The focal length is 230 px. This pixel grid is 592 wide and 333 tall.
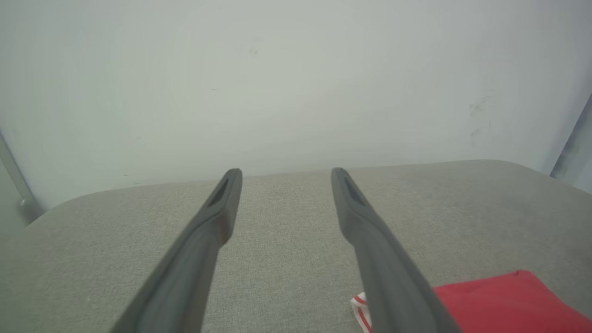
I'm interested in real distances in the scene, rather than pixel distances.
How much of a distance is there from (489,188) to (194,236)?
55.5 centimetres

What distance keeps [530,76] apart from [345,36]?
0.695 meters

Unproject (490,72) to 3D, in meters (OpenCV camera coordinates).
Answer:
(0.624, -0.266, 0.705)

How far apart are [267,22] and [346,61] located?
225mm

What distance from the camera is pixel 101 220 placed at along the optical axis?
351mm

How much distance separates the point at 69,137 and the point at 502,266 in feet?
3.043

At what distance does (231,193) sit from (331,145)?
626 millimetres

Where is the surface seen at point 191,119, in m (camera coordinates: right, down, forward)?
(-0.279, -0.097, 0.604)

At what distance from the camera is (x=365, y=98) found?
660mm

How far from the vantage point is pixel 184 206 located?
0.380 m

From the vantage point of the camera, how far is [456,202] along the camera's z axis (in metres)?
0.390

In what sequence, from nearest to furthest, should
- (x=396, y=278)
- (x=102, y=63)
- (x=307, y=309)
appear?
(x=396, y=278) → (x=307, y=309) → (x=102, y=63)

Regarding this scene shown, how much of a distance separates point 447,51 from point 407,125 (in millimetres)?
236

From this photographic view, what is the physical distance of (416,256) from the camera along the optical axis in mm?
281

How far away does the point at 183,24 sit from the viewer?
1.691 feet

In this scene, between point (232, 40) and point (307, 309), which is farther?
point (232, 40)

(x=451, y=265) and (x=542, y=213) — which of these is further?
(x=542, y=213)

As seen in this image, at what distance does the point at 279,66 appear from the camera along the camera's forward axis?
1.920ft

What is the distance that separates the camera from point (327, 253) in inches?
11.22

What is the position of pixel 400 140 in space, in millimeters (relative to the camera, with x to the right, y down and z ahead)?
(340, -51, 736)

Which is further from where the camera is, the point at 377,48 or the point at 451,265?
the point at 377,48

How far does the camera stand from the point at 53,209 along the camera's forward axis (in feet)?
1.269

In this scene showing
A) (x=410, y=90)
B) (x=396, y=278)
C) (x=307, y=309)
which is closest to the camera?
(x=396, y=278)
